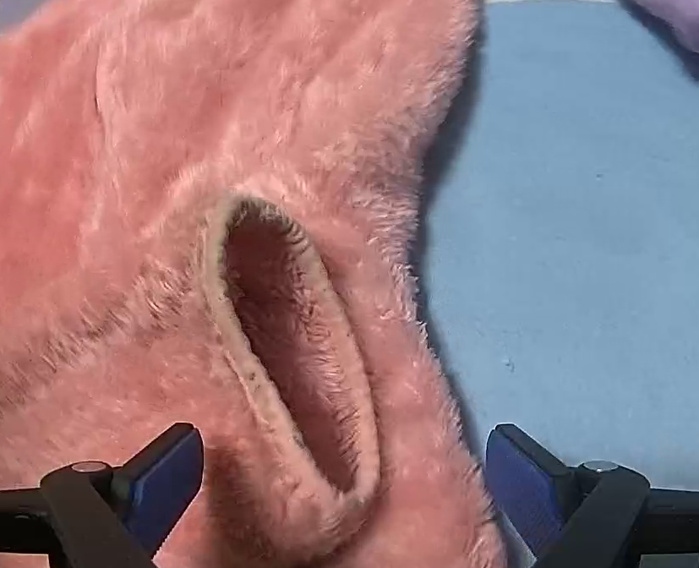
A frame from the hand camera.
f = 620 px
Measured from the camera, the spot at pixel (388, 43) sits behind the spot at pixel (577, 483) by 0.13 m.
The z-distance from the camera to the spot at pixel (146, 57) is 0.30 m.
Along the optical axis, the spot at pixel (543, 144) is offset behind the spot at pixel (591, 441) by 0.05 m.
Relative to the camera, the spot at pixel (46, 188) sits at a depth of 0.34 m.
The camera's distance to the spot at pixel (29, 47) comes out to 0.40 m.
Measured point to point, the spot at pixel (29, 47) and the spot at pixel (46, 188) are 0.14 m apart.
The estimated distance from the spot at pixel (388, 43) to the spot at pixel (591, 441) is 0.16 m.
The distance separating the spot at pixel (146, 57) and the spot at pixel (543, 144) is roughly 0.20 m.
